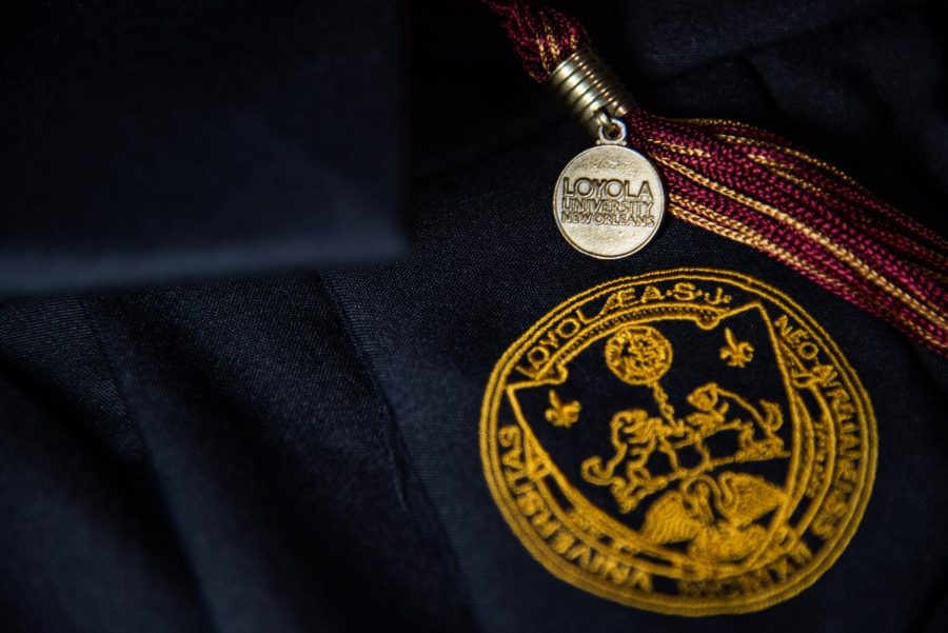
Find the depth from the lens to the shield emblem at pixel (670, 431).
0.220m
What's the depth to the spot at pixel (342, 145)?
0.191m
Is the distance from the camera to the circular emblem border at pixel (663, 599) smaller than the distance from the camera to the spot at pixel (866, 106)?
yep
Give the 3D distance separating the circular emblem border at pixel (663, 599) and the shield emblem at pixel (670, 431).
0.031m
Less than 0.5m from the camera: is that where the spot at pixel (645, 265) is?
yep
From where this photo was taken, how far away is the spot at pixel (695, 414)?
0.221m
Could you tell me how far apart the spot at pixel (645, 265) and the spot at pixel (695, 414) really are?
0.032m
